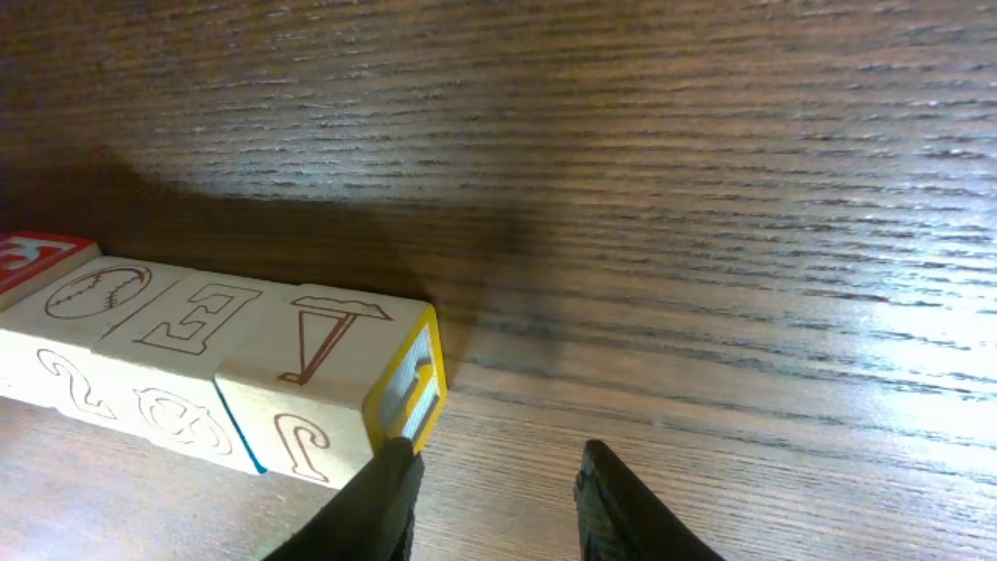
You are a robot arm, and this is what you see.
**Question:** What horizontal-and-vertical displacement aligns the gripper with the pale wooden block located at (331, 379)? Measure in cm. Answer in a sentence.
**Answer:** The lateral and vertical move bringing the gripper in line with the pale wooden block located at (331, 379) is 2.9 centimetres to the left and 1.7 centimetres up.

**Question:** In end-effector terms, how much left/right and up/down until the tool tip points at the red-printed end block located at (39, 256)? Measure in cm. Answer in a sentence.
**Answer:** The end effector points straight at the red-printed end block located at (39, 256) after shifting 11.1 centimetres to the left and 2.5 centimetres up.

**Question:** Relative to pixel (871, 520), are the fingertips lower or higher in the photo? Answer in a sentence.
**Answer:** The fingertips are higher in the photo.

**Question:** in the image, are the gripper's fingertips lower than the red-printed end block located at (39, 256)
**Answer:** Yes.

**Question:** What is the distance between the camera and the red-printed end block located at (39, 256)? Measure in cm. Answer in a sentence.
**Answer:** The range from the camera to the red-printed end block located at (39, 256) is 12.3 centimetres.

